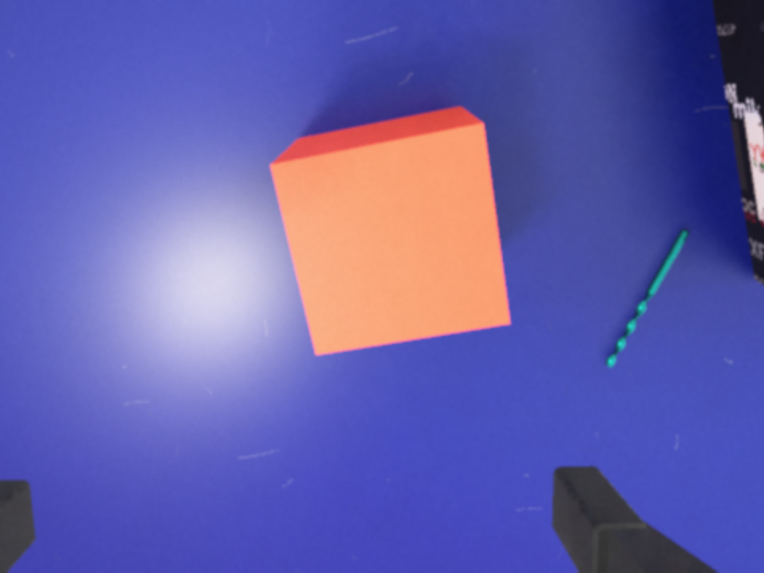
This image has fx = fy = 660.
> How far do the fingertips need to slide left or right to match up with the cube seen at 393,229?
Roughly 21 mm right for the cube seen at 393,229.
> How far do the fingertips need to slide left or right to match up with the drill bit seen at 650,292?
Roughly 118 mm right for the drill bit seen at 650,292.
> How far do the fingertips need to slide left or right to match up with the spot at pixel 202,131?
Roughly 43 mm left for the spot at pixel 202,131.
